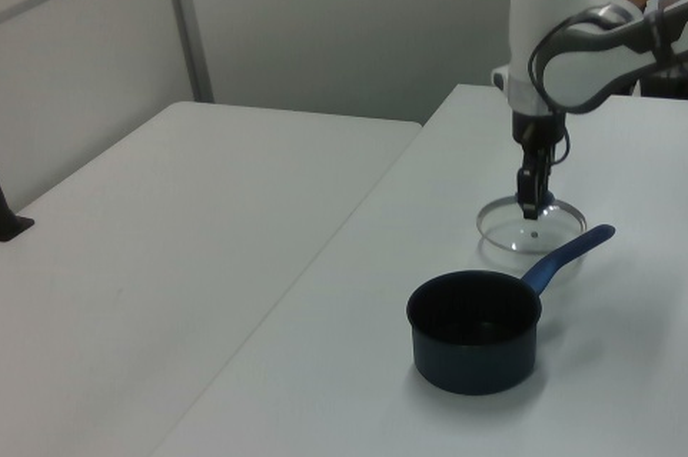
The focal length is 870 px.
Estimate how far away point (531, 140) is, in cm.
122.1
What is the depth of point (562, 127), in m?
1.224
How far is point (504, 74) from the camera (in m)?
1.214
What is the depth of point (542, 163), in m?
1.260
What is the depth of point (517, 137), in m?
1.237
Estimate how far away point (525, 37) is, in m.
1.121
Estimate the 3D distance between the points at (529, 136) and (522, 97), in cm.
6.1
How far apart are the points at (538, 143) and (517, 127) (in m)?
0.038
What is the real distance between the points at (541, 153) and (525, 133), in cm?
4.0
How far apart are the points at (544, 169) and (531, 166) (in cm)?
3.4
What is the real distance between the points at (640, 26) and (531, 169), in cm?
29.3
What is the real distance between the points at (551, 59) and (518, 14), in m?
0.115
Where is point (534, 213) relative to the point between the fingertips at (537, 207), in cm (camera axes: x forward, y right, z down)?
-4.2, -1.1, 1.4
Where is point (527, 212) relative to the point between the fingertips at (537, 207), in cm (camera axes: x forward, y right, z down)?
-3.9, -2.1, 1.1
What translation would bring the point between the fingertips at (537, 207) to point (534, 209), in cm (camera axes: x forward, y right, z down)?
-4.7, -1.1, 0.8
